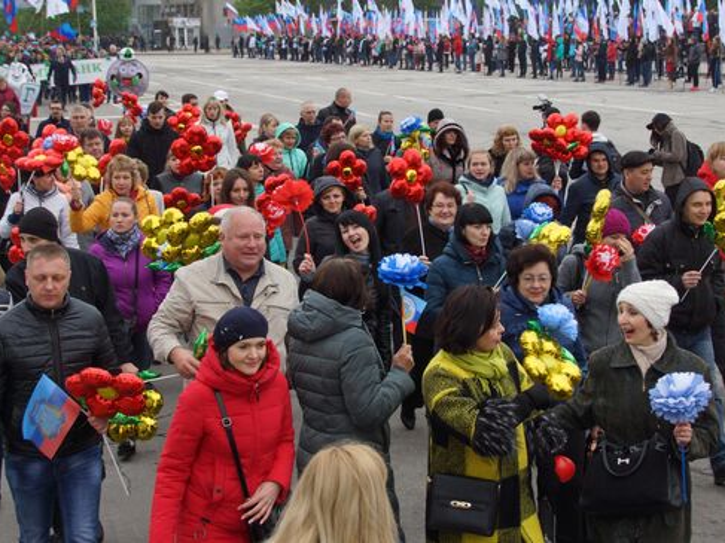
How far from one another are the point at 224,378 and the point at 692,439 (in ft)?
6.14

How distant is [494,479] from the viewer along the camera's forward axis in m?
4.71

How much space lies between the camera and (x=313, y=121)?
49.3ft

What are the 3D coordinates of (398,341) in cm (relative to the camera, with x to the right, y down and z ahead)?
(26, 51, 865)

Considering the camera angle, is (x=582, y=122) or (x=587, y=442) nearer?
(x=587, y=442)

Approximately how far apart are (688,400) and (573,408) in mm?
627

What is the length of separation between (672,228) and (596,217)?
448 millimetres

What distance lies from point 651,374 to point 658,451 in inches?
12.7

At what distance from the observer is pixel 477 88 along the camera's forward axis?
139ft

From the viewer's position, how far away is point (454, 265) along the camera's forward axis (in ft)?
22.3

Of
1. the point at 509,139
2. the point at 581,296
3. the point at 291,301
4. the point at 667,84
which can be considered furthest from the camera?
the point at 667,84

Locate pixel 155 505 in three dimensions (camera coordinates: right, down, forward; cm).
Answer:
(-78, 88, 449)

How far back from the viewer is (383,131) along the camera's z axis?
14015mm

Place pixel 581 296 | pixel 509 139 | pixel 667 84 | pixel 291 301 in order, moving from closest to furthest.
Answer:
pixel 291 301 → pixel 581 296 → pixel 509 139 → pixel 667 84

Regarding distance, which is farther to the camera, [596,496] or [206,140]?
[206,140]

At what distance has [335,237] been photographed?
8.31 meters

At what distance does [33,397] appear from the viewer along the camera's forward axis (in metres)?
4.92

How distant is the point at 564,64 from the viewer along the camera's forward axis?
174 ft

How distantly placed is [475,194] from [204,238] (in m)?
2.69

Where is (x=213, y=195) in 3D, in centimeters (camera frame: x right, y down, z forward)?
(-116, -59, 931)

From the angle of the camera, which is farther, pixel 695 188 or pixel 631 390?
pixel 695 188

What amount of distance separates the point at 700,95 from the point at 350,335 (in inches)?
1293

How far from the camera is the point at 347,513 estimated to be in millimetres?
3125
